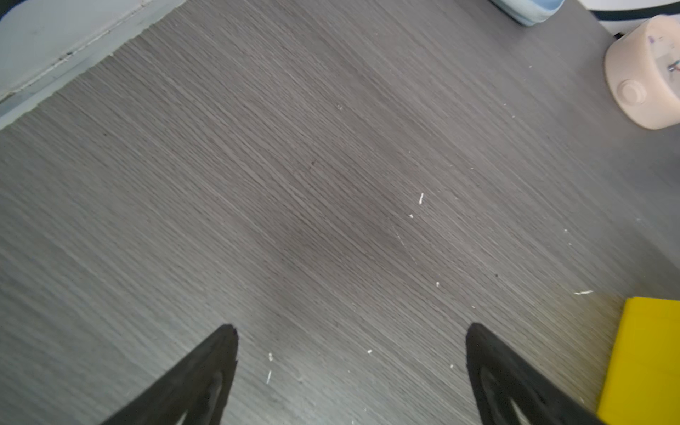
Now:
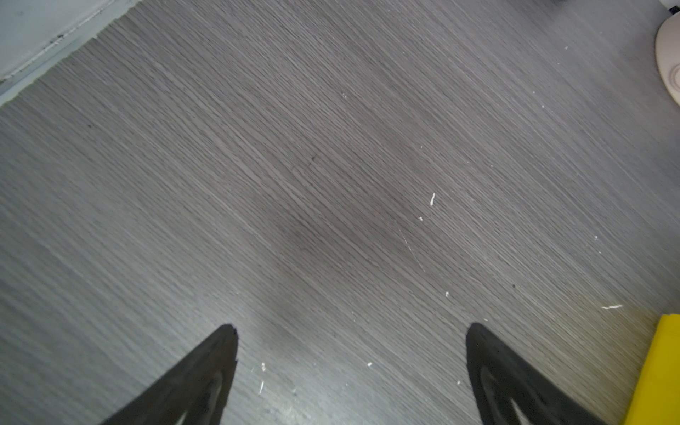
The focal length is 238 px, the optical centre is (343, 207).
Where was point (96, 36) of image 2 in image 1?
[112, 54]
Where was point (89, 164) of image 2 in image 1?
[103, 169]
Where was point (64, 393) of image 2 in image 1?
[77, 389]
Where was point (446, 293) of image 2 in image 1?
[437, 283]
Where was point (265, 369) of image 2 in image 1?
[272, 359]
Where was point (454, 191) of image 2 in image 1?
[439, 191]
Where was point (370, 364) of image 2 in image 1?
[370, 352]
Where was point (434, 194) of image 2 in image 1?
[422, 194]
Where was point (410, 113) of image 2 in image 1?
[398, 122]
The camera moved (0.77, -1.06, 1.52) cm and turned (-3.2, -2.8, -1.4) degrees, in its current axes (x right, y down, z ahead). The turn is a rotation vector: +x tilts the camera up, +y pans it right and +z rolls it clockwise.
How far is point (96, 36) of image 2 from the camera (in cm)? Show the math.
Same point in image 1: (112, 54)
Lens distortion: small, but non-square pixels can throw off triangulation
Depth ≈ 15.3 cm
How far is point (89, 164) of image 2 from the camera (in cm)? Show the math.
Same point in image 1: (103, 169)
Lens distortion: small
With the camera's turn undone = (103, 169) rotated by (3.2, 2.8, 1.4) degrees = (124, 152)
Shift in x = 124 - 89 = 35 px
Pixels from centre = 124 - 343 = -219 px
Depth = (focal length * move right - pixels from centre * move ahead) / shift = (238 * 0.77 - (-219) * 1.52) / 35 = (183.26 - (-332.88)) / 35 = 516.14 / 35 = 14.7 cm
